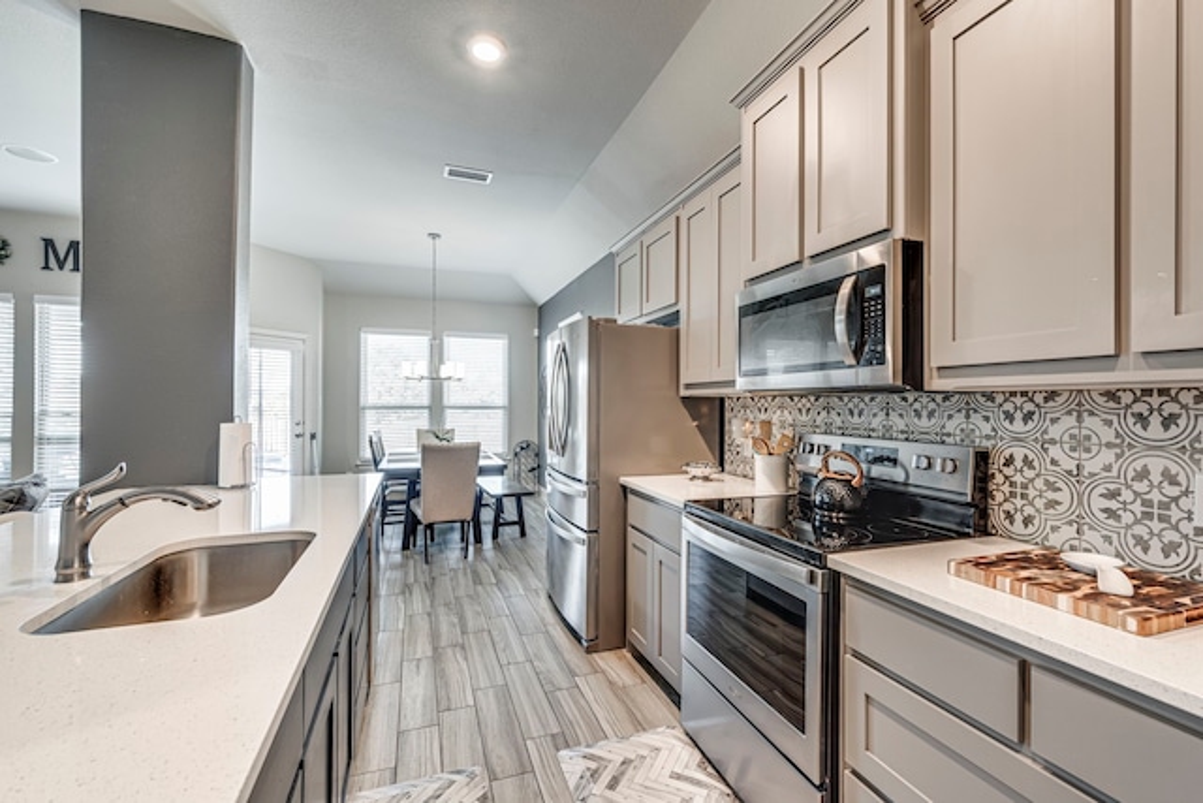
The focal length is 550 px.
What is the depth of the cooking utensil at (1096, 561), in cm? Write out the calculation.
Opposite edges: (1061, 559), (1124, 564)
Real span ≈ 14.2 cm
Span in pixels = √((1124 − 1061)² + (564 − 559)²) = 63 px
Depth = focal length × real span ÷ span in pixels = 550 × 14.2 ÷ 63 = 124.0 cm
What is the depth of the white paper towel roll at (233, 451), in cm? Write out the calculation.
Opposite edges: (234, 422), (234, 488)
Real span ≈ 26.6 cm
Span in pixels = 488 − 422 = 66 px
Depth = focal length × real span ÷ span in pixels = 550 × 26.6 ÷ 66 = 221.7 cm
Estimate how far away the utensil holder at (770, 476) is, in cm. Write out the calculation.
Opposite edges: (770, 454), (770, 493)
Real span ≈ 17.0 cm
Span in pixels = 493 − 454 = 39 px
Depth = focal length × real span ÷ span in pixels = 550 × 17.0 ÷ 39 = 239.7 cm
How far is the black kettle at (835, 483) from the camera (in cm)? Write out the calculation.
Opposite edges: (839, 450), (840, 522)
Real span ≈ 23.6 cm
Span in pixels = √((840 − 839)² + (522 − 450)²) = 72 px
Depth = focal length × real span ÷ span in pixels = 550 × 23.6 ÷ 72 = 180.3 cm
